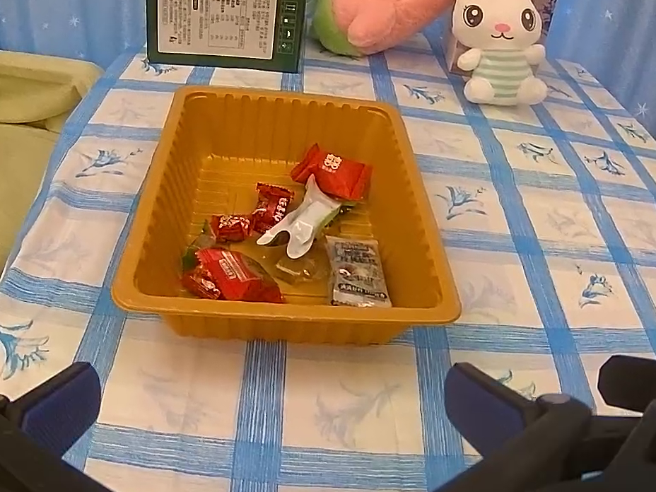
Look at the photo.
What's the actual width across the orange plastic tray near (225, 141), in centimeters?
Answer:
21.5 cm
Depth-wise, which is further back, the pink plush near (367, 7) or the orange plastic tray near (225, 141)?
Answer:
The pink plush
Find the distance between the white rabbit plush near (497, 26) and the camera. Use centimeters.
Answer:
59.8 cm
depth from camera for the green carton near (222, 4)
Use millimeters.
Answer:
619 mm
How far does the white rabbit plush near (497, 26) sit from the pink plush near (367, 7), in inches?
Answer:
7.0 in
